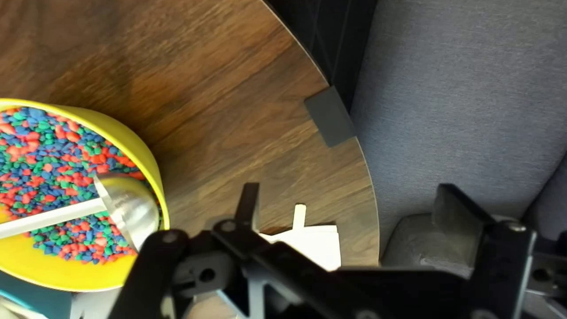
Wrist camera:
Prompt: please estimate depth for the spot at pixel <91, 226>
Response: 28.3cm.

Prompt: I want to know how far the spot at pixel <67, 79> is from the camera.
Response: 26.6cm.

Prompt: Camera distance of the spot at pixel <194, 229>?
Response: 34.2cm.

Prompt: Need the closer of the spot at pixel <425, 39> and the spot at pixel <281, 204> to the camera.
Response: The spot at pixel <281, 204>.

